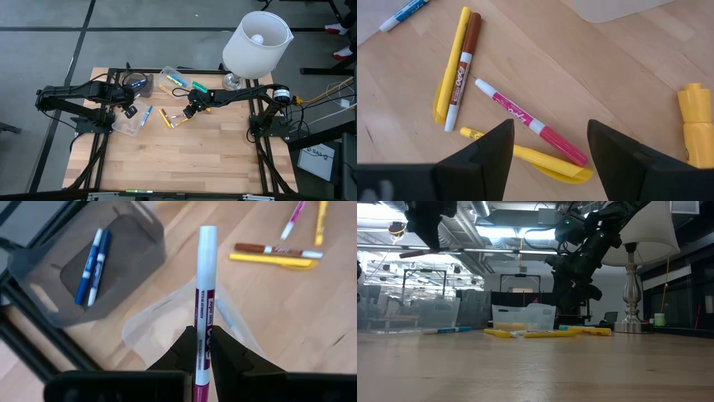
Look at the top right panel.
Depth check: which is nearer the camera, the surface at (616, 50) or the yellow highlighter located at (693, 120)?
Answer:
the yellow highlighter located at (693, 120)
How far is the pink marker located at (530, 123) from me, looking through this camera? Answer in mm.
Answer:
169 millimeters
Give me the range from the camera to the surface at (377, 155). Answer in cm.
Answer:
23.4 centimeters
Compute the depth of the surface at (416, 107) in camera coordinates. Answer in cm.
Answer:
22.3 centimeters
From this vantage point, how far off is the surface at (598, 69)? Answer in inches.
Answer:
6.5 inches
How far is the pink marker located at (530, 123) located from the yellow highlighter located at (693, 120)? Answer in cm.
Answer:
12.5 centimeters
